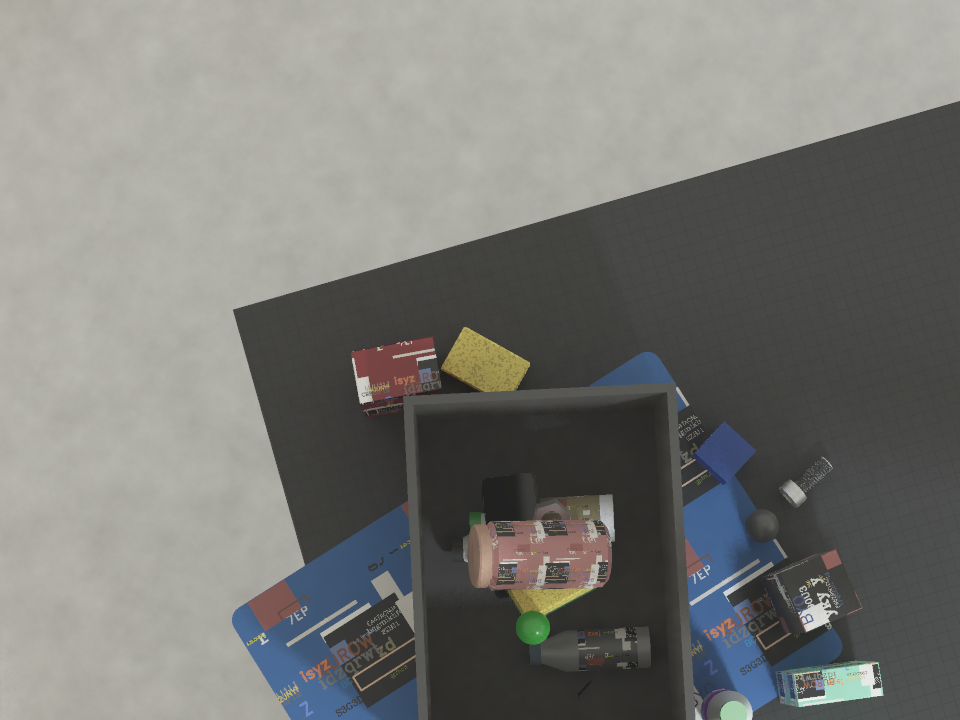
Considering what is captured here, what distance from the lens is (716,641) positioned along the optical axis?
304.2 cm

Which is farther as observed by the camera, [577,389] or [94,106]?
[94,106]

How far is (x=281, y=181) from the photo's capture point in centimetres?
396.1

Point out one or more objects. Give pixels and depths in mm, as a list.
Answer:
- bolt [804, 482]: 3039 mm
- box [829, 683]: 2861 mm

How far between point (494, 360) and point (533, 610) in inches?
13.04

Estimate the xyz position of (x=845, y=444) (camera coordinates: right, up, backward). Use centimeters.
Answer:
(43.2, -10.0, -306.8)

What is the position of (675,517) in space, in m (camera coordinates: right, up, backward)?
(0.214, -0.172, -2.838)

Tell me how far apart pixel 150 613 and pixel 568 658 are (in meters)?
1.08

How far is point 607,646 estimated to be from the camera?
9.814 feet

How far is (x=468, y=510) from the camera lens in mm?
3055

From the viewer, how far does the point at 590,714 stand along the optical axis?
119.29 inches

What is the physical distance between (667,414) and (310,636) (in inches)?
20.31

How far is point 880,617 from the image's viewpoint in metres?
3.05

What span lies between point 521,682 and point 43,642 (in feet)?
3.62

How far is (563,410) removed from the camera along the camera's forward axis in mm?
3019

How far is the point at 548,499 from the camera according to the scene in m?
2.98

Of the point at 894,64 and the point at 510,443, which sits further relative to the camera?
the point at 894,64

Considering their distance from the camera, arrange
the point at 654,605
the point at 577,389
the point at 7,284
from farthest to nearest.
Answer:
the point at 7,284 → the point at 654,605 → the point at 577,389
